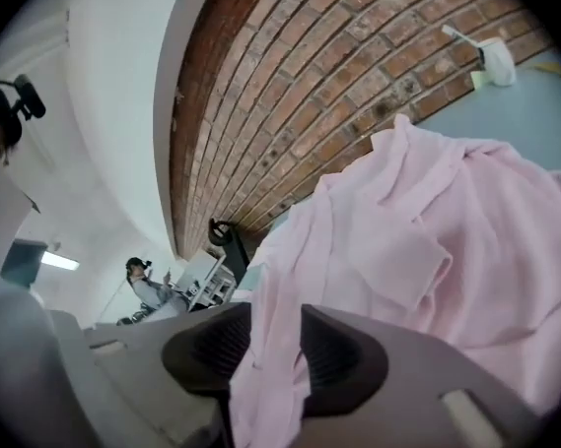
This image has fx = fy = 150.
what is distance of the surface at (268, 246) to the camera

551 mm

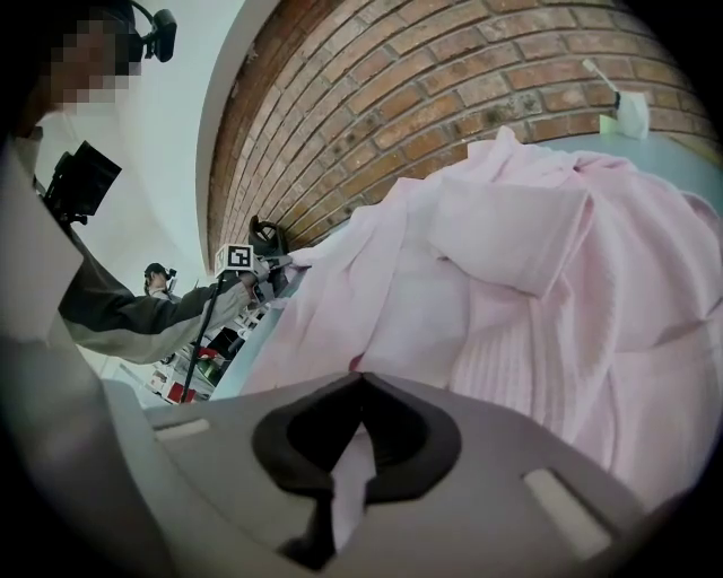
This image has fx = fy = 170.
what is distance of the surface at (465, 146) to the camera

295 mm

